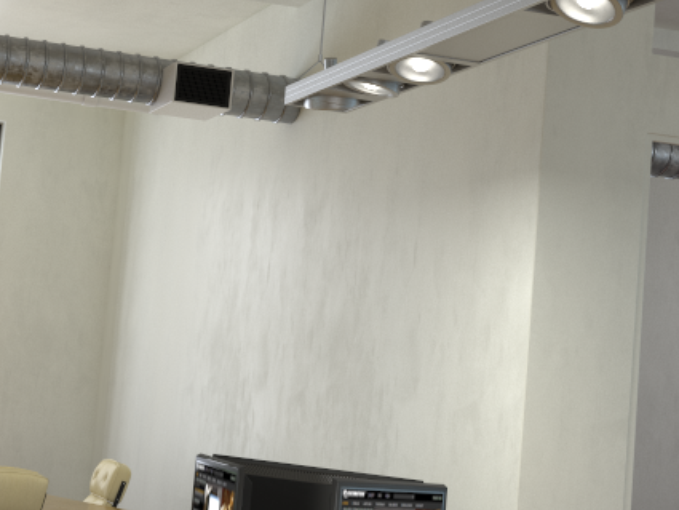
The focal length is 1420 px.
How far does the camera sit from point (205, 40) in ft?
38.7

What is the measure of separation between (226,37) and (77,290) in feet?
10.6

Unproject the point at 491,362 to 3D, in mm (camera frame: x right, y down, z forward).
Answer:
(702, 523, 7519)

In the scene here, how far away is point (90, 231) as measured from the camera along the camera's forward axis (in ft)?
44.3

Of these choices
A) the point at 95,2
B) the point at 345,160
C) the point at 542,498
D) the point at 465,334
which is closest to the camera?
the point at 542,498

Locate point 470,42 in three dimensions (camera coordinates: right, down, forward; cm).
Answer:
(45, -77, 551)

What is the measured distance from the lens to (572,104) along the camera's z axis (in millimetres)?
7452

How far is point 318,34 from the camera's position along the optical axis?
9.86 m

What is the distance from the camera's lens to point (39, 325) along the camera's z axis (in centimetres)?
1322

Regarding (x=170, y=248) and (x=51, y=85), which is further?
(x=170, y=248)

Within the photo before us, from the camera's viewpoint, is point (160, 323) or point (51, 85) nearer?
point (51, 85)

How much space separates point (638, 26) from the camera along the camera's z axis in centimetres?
763

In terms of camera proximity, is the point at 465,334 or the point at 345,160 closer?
the point at 465,334

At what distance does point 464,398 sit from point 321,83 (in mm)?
2083

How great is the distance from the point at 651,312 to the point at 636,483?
1550mm

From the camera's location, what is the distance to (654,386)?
14.2 meters

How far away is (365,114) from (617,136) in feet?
6.35

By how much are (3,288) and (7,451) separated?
1528 mm

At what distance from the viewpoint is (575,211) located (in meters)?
7.42

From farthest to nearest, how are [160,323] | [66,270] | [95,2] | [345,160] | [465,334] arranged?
1. [66,270]
2. [160,323]
3. [95,2]
4. [345,160]
5. [465,334]

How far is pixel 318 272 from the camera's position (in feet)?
30.8

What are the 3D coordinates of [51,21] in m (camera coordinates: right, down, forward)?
(-2.24, -1.90, 11.38)

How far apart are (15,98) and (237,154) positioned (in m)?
3.31
